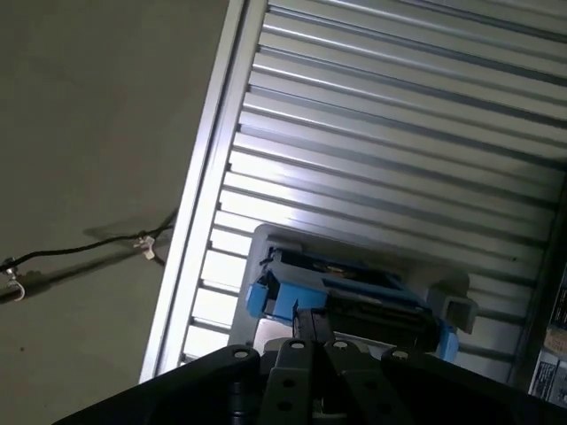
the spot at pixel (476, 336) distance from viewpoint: 34 centimeters.
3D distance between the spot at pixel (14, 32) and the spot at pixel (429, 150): 144 centimeters.
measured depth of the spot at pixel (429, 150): 34 centimeters.
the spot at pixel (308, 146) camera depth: 34 centimeters.
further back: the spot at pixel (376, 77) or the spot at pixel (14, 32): The spot at pixel (14, 32).
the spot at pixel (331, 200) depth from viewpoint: 34 centimeters.
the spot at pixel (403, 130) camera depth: 34 centimeters.
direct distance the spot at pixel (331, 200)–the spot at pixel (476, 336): 20 centimeters.
